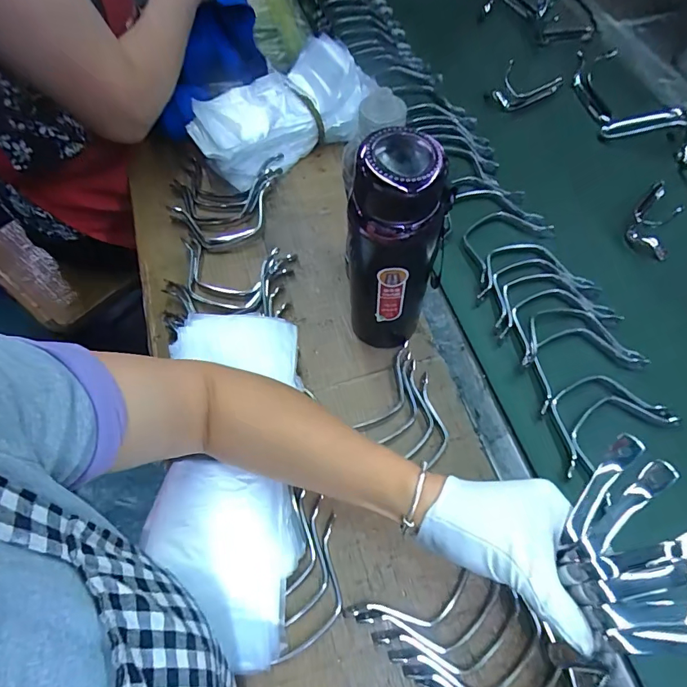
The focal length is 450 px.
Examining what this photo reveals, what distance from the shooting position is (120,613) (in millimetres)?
214

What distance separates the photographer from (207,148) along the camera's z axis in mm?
592

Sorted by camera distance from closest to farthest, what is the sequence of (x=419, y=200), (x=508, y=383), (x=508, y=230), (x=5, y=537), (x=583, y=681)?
(x=5, y=537)
(x=419, y=200)
(x=583, y=681)
(x=508, y=383)
(x=508, y=230)

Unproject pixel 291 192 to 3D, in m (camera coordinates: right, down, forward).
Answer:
(-0.074, -0.214, 0.633)

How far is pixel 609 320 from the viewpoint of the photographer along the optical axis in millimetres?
528

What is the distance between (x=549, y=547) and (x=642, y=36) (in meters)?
1.04

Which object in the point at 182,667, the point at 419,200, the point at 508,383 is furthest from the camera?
the point at 508,383

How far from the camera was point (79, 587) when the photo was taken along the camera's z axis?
20.3cm

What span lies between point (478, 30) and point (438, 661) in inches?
38.84

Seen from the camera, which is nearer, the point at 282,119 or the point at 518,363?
the point at 518,363

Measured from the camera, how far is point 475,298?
1.770 ft

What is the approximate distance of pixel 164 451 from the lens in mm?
346

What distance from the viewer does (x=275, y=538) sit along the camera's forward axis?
1.265 ft

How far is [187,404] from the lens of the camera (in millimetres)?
344

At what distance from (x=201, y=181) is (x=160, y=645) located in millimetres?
568

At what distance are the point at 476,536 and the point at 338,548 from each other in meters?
0.17

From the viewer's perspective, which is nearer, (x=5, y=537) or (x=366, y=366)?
(x=5, y=537)

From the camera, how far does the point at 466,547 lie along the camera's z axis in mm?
293

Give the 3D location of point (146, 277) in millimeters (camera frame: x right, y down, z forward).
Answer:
(-257, -86, 583)

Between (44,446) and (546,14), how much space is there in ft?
3.32

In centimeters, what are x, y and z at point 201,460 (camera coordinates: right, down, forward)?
(-12.8, 10.6, 40.4)

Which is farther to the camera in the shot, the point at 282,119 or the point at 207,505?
the point at 282,119

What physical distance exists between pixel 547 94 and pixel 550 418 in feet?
1.86
